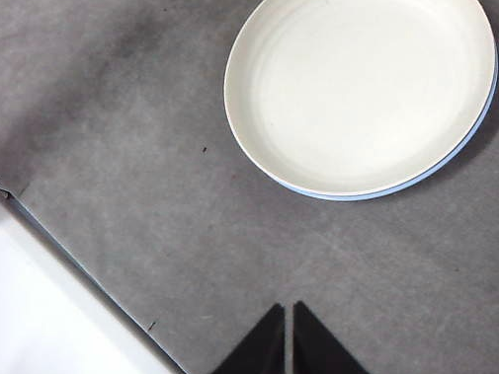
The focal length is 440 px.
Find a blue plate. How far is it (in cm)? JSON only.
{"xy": [476, 123], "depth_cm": 29.7}
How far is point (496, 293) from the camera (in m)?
0.287
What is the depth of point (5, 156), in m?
0.490
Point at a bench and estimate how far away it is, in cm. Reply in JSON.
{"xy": [110, 123], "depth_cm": 45.1}
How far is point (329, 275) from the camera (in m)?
0.330
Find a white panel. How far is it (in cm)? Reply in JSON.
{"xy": [51, 350], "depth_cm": 39.1}
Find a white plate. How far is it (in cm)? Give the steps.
Position in the image: (364, 79)
Opposite edges: (223, 88), (495, 88)
Span in pixels = 495 − 223 = 272 px
True span ≈ 20.3 cm
Depth = focal length × true span / span in pixels = 440 × 20.3 / 272 = 32.8 cm
